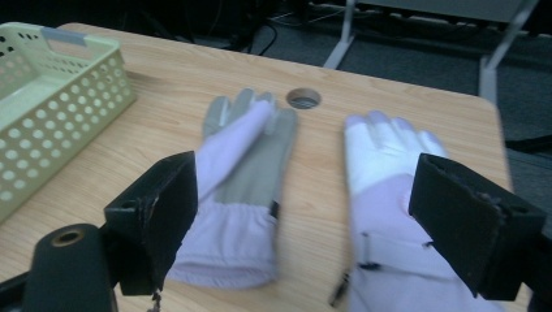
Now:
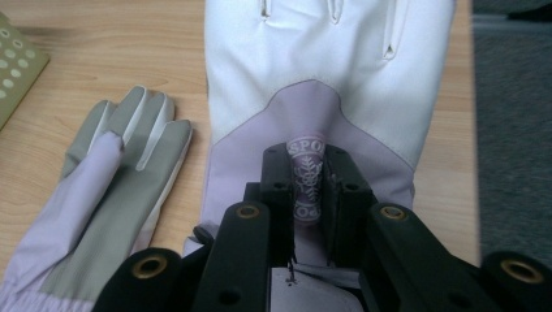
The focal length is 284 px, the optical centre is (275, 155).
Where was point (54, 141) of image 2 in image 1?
[132, 169]
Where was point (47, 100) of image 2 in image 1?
[130, 133]
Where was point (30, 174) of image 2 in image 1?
[105, 196]
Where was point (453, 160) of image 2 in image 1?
hidden
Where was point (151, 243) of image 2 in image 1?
hidden
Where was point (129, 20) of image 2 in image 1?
[213, 82]
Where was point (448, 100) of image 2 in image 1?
hidden
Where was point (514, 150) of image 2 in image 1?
hidden
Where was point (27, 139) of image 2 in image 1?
[107, 163]
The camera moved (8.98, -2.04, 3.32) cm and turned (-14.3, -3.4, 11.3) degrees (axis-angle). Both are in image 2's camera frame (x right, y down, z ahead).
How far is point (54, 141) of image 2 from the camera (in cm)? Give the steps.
Match in image 1: (132, 169)
Lens distortion: small
With the camera's turn undone = (132, 169) rotated by (14.3, 3.4, -11.3) degrees = (150, 124)
Parallax in x = 150 − 54 = 96 px
Pixels from centre = 150 − 275 = -125 px
Depth = (focal length × move right − pixels from centre × move ahead) ÷ parallax = (284 × 8.98 − (-125) × 3.32) ÷ 96 = (2550.32 − (-415)) ÷ 96 = 2965.32 ÷ 96 = 30.9 cm
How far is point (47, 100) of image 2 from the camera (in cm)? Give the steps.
Match in image 1: (130, 133)
Lens distortion: small
With the camera's turn undone = (130, 133) rotated by (14.3, 3.4, -11.3) degrees = (137, 89)
Parallax in x = 137 − 47 = 90 px
Pixels from centre = 137 − 275 = -138 px
Depth = (focal length × move right − pixels from centre × move ahead) ÷ parallax = (284 × 8.98 − (-138) × 3.32) ÷ 90 = (2550.32 − (-458.16)) ÷ 90 = 3008.48 ÷ 90 = 33.4 cm
